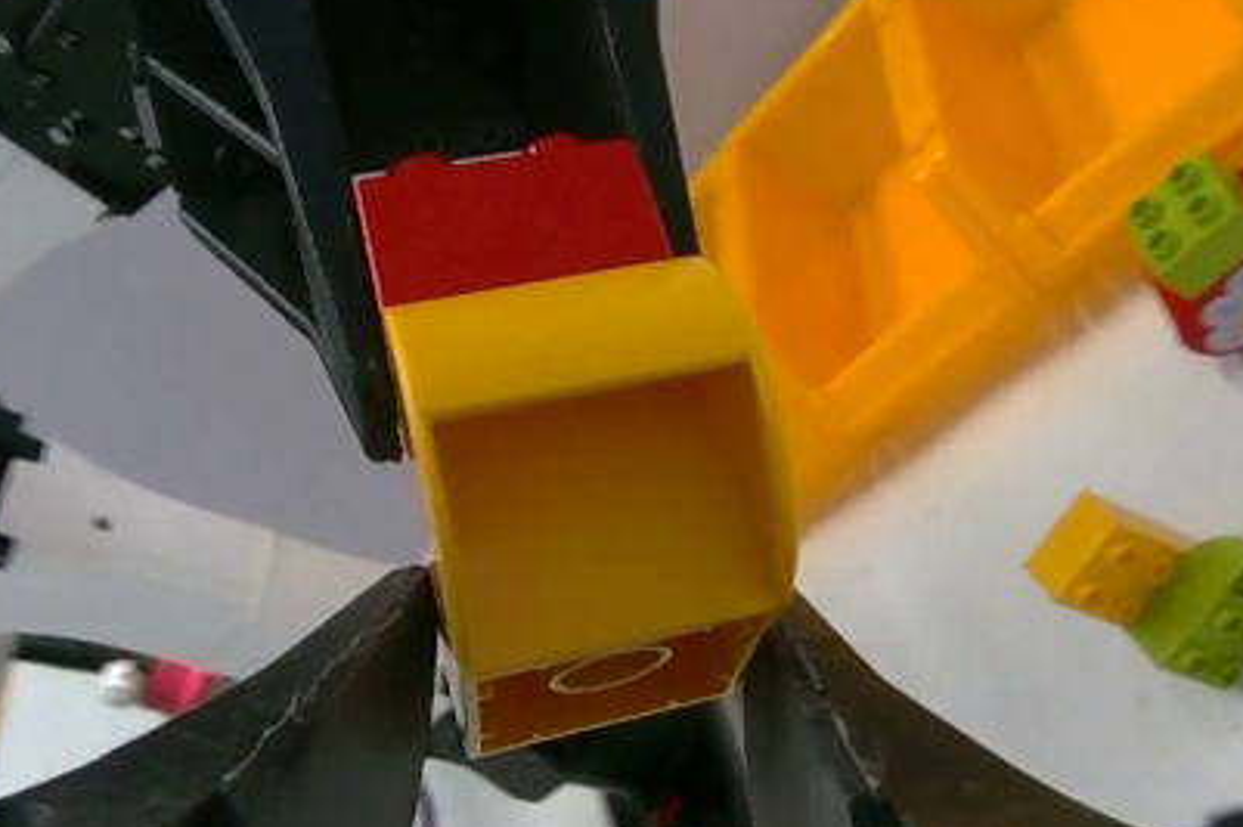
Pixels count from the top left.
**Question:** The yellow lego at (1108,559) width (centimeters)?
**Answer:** 3.6

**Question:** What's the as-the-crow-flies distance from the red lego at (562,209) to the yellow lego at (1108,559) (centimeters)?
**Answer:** 28.0

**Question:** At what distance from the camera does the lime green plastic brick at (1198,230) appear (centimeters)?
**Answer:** 37.4

